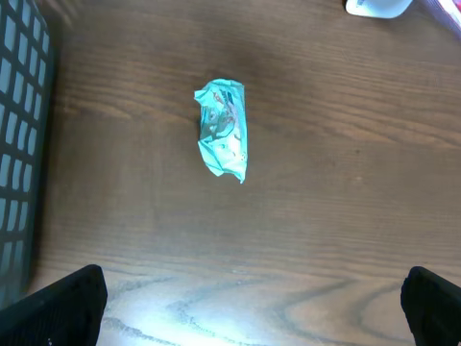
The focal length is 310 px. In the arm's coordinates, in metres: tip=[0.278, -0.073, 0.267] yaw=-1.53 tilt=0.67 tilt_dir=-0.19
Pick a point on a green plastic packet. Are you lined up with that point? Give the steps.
Green plastic packet: at (221, 97)
Going straight down, the gripper lands at: (208, 246)
Offset right in the picture ≈ 0.006 m
Offset up in the picture ≈ 0.165 m
Picture right, in the arm's axes = (cos(yaw), sin(yaw)) = (cos(-1.53), sin(-1.53)) = (0.041, -0.999)
Picture up, in the arm's axes = (-sin(yaw), cos(yaw)) = (0.999, 0.041)
Move = offset right * picture right + offset up * picture up = 0.006 * (0.041, -0.999) + 0.165 * (0.999, 0.041) = (0.165, 0.001) m
New position = tip + move = (0.278, -0.073) + (0.165, 0.001) = (0.443, -0.072) m
Length of the move = sqrt(0.165^2 + 0.001^2) = 0.165 m
Lined up (within 0.02 m)? 0.165 >= 0.02, so no
